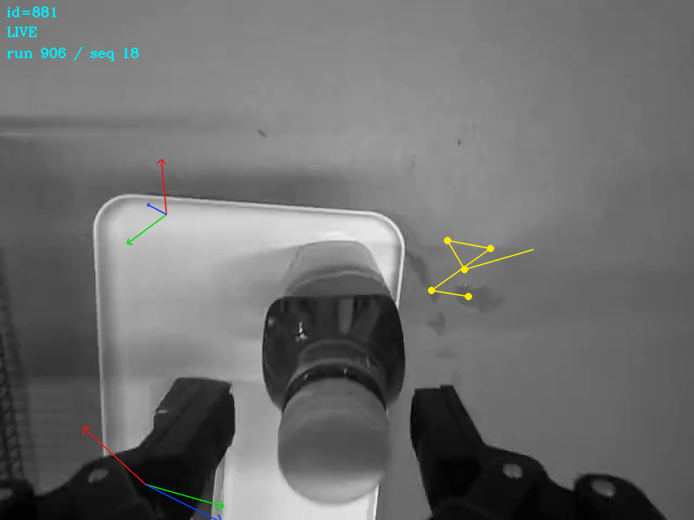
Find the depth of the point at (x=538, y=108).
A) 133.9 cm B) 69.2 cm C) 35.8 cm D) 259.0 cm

C) 35.8 cm

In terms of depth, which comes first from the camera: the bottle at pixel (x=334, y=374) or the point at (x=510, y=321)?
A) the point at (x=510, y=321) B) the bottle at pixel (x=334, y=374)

B) the bottle at pixel (x=334, y=374)

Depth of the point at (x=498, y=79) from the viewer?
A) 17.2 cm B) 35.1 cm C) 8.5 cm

B) 35.1 cm

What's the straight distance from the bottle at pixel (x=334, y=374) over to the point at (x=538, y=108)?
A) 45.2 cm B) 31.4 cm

B) 31.4 cm

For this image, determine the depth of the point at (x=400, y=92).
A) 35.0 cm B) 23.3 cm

A) 35.0 cm

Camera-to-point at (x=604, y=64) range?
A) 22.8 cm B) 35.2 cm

B) 35.2 cm

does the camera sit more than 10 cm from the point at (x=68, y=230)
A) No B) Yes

B) Yes

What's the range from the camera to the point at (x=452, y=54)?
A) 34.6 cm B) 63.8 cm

A) 34.6 cm

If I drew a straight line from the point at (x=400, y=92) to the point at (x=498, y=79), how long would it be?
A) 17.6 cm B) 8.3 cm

B) 8.3 cm

